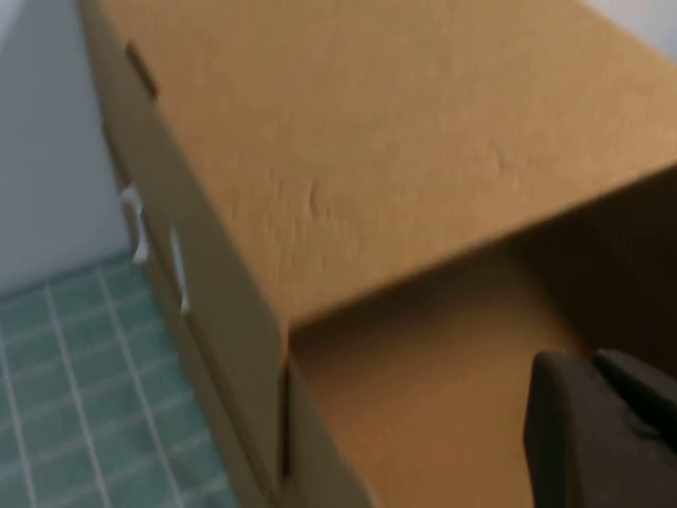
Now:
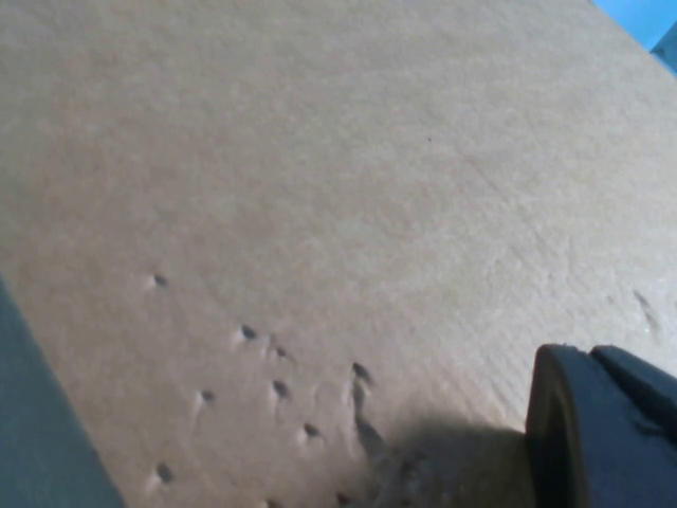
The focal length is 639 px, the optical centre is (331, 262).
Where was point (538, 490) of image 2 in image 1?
on the gripper
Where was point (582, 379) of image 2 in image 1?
on the gripper
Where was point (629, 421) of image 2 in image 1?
on the gripper
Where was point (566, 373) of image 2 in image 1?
on the gripper
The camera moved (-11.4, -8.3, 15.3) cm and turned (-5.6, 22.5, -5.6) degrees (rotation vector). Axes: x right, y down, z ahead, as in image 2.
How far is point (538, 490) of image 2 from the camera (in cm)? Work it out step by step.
Match in image 1: it moves with the camera, so can't triangulate
Depth by eye: about 10.9 cm
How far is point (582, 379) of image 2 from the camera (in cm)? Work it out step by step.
Match in image 1: it moves with the camera, so can't triangulate
Depth by eye: about 10.1 cm
